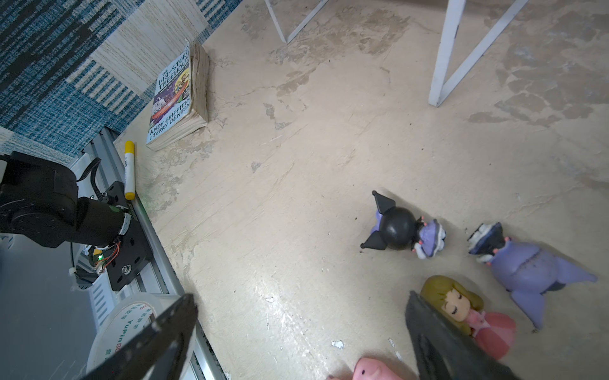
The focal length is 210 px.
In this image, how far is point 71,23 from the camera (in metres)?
0.422

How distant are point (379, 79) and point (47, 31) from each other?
2.024 feet

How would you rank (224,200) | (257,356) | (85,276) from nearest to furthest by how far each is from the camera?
(257,356) < (224,200) < (85,276)

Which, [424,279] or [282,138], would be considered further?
[282,138]

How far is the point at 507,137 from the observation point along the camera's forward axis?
213mm

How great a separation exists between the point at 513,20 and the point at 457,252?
0.901 feet

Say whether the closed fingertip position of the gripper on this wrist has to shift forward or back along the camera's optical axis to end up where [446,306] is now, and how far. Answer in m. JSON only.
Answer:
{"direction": "forward", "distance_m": 0.063}

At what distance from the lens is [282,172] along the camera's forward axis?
0.294 m

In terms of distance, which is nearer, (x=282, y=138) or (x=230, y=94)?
(x=282, y=138)

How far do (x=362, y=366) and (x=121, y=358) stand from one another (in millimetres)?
176

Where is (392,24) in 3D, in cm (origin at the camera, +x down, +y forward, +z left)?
(-22.9, 32.2, -13.7)

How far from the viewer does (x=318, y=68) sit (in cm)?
34.3

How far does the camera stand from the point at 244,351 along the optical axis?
22.7cm

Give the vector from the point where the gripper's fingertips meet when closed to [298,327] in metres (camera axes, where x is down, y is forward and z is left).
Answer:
(0.083, 0.123, 0.002)

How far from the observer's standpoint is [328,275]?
225mm

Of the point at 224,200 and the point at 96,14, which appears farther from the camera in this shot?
the point at 96,14

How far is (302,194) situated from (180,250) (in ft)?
0.637

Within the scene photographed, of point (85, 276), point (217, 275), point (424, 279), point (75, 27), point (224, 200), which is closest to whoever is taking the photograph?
point (424, 279)

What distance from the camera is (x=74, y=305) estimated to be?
1.107ft

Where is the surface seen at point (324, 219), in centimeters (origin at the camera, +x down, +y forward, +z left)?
(3.6, 24.9, -2.7)

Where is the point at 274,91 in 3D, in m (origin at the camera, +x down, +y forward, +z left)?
(-0.151, 0.361, 0.045)

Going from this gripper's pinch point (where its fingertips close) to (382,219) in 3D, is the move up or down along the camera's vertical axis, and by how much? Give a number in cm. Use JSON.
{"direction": "up", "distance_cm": 2.2}

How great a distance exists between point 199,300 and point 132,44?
1.835 feet

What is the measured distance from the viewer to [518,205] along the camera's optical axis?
191 millimetres

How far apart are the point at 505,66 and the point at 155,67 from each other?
687 millimetres

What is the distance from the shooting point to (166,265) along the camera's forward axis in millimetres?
310

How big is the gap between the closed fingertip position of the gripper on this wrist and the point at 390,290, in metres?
0.142
